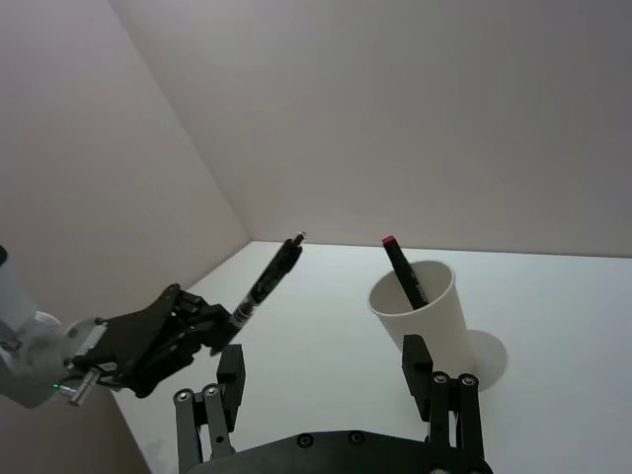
- sensor-to-point (349, 185) distance: 27.6 inches
- point (276, 159) distance to camera: 31.4 inches
- which nearer point (311, 106) vs point (418, 66): point (418, 66)
- point (498, 173) distance to camera: 19.2 inches
- viewer distance to point (32, 60): 30.0 inches
- dist point (418, 66) to point (349, 185): 10.3 inches
- point (160, 404) depth from viewpoint: 24.6 inches
- range point (311, 106) to point (32, 60): 22.8 inches
